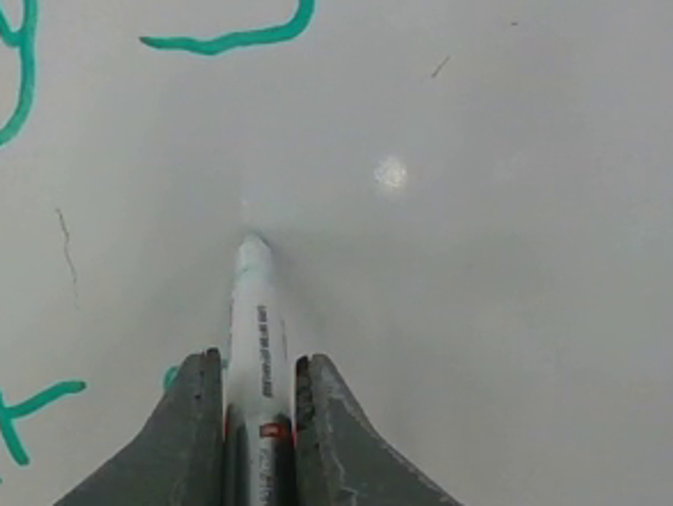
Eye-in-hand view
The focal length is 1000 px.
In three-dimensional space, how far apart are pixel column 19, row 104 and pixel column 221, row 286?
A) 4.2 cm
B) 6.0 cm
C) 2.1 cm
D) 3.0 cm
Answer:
B
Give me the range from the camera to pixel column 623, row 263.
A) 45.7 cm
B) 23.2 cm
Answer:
B
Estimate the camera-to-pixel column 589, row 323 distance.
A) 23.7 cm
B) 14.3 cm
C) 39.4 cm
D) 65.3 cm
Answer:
A
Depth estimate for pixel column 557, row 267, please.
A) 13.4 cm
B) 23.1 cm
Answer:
B
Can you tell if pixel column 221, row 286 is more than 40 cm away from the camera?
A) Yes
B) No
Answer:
B
